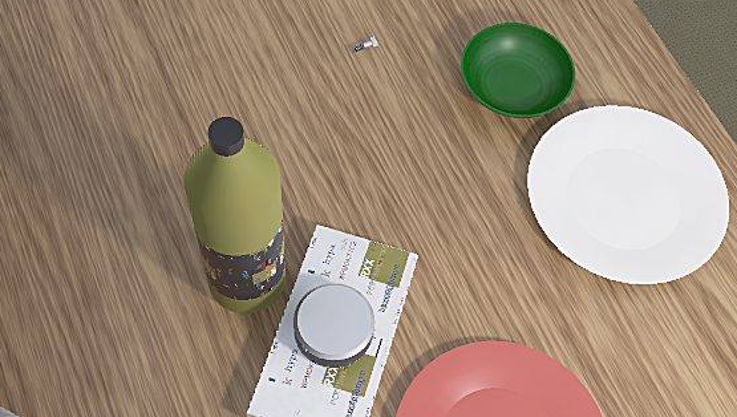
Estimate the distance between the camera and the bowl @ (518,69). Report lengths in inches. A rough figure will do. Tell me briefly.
48 inches.

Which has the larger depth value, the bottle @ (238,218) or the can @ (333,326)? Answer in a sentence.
I think the can.

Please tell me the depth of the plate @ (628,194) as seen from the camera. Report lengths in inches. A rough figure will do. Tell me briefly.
45 inches or so.

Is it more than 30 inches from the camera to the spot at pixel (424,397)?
yes

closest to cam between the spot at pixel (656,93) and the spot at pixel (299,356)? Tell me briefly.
the spot at pixel (299,356)

